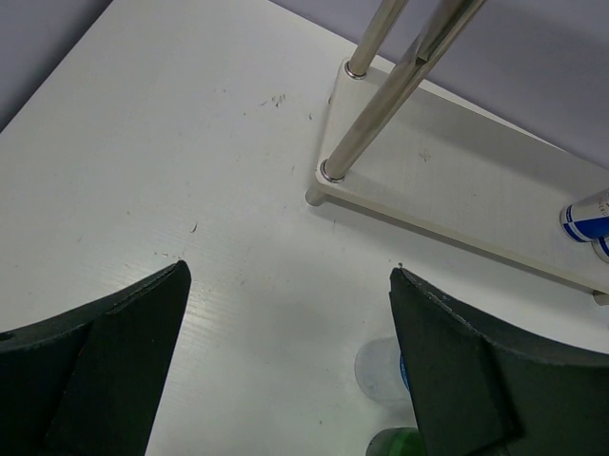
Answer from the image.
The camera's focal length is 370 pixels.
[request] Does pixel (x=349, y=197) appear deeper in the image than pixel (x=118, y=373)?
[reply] Yes
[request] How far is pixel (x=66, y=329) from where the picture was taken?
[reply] Approx. 8.1 cm
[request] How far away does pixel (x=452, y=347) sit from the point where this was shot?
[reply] Approx. 8.8 cm
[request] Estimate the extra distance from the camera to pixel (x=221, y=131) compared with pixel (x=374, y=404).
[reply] Approx. 6.1 cm
